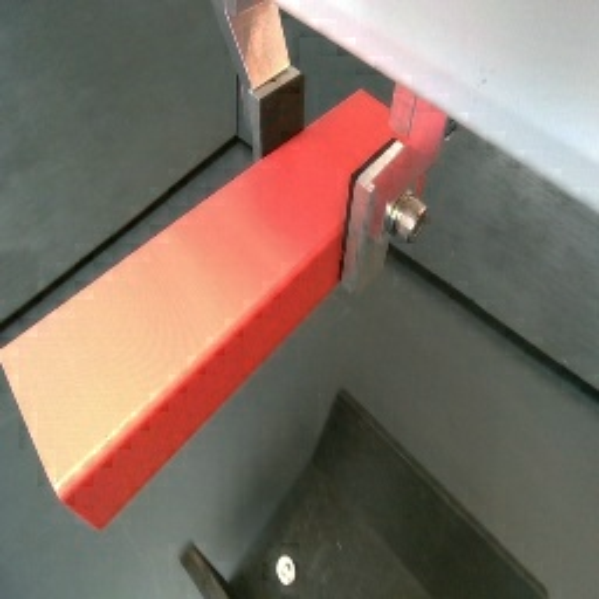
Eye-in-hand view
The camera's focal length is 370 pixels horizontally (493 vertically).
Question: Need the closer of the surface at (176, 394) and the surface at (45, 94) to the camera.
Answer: the surface at (176, 394)

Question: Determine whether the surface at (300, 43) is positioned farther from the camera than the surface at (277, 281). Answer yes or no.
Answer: yes

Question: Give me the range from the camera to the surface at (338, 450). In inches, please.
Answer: about 8.6 in

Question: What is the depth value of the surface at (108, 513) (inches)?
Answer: about 4.1 in

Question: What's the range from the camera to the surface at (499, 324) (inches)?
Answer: about 10.8 in

